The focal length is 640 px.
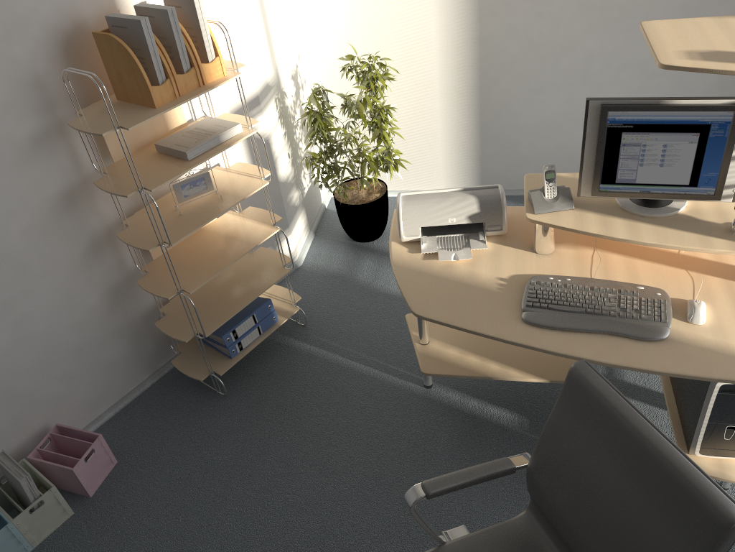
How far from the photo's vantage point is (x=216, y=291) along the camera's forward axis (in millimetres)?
3081

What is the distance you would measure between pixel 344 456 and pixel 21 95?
6.13ft

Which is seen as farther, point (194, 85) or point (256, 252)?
point (256, 252)

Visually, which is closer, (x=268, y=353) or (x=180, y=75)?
(x=180, y=75)

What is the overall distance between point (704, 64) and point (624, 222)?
60 centimetres

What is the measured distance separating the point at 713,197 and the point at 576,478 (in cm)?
121

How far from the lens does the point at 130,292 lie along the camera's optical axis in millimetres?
2941

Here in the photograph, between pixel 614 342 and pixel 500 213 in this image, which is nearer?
pixel 614 342

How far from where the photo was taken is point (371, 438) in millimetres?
2752

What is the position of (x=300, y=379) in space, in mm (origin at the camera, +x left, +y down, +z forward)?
(325, 502, 3080)

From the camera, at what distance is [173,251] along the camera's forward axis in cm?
294

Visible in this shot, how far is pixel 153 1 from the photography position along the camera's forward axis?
2.60m

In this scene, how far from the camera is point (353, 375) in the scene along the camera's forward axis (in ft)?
10.0

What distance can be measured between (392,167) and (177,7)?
161 centimetres

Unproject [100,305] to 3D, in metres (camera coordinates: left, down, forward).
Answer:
(1.19, 0.13, 2.84)

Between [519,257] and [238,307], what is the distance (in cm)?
131

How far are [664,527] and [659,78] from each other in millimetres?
2942

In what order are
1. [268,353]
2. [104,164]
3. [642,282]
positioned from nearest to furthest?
[642,282] < [104,164] < [268,353]

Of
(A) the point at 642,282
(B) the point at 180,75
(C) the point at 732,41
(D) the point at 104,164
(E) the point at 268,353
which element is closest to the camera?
(C) the point at 732,41

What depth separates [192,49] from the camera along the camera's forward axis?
241 centimetres

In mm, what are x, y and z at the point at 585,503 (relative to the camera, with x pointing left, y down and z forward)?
(-526, 548, 1536)

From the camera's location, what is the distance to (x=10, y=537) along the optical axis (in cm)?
243

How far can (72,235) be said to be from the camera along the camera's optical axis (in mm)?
2631
